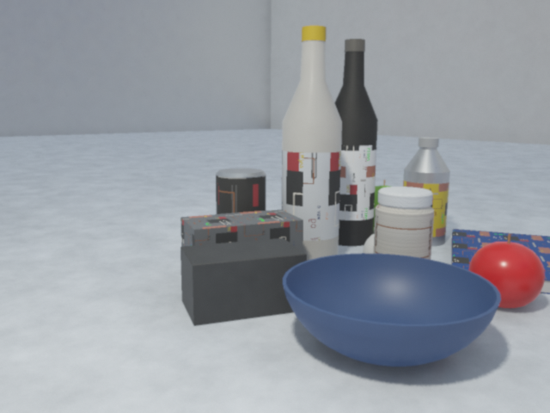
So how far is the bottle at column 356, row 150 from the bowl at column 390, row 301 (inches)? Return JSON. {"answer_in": 11.5}
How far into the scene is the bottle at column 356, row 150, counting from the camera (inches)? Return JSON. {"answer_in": 29.4}
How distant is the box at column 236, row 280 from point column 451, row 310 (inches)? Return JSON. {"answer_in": 7.9}
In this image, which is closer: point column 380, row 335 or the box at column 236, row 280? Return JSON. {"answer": "point column 380, row 335"}
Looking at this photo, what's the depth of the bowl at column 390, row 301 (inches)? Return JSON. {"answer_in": 20.2}
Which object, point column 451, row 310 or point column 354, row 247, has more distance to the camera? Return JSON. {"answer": "point column 354, row 247"}
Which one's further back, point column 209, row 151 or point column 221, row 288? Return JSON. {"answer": "point column 209, row 151"}
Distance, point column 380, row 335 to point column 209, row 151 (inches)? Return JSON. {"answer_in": 82.3}
